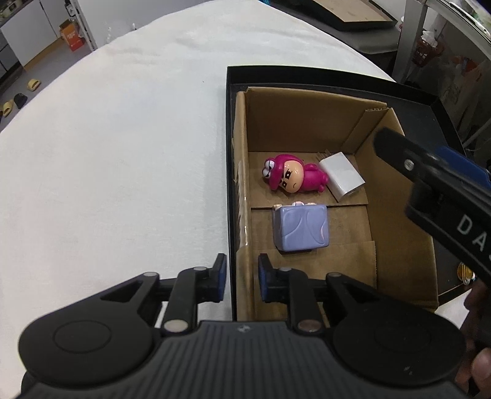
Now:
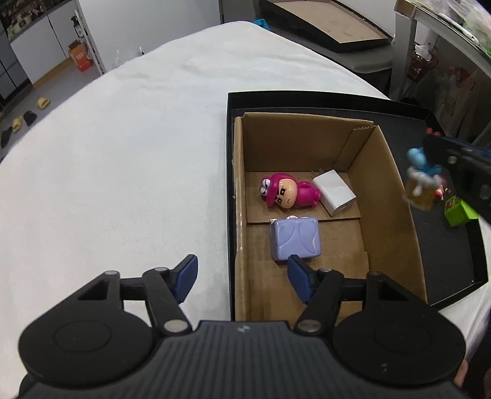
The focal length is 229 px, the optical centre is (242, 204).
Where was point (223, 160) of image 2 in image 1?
[221, 138]
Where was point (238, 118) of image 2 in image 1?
[241, 93]
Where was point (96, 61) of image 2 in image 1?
[88, 39]
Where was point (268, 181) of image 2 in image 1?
[272, 163]
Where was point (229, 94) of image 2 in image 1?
[229, 68]
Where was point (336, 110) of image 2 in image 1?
[342, 88]
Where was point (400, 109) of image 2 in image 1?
[406, 93]
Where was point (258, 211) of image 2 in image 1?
[260, 195]
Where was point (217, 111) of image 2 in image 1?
[214, 86]
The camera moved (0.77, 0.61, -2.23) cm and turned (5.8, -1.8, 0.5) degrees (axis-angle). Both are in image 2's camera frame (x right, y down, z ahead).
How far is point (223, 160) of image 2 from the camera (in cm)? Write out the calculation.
Same point in image 1: (221, 138)
Lens distortion: small
With the camera's turn undone = (221, 138) rotated by (-5.8, 1.8, -0.5) degrees = (228, 163)
Shift in x = 228 − 223 = 5 px, too small to triangulate
Depth ≈ 30.3 cm
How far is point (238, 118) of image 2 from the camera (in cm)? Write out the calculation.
Same point in image 1: (241, 93)
Lens distortion: too large to triangulate
Depth ≈ 20.0 cm
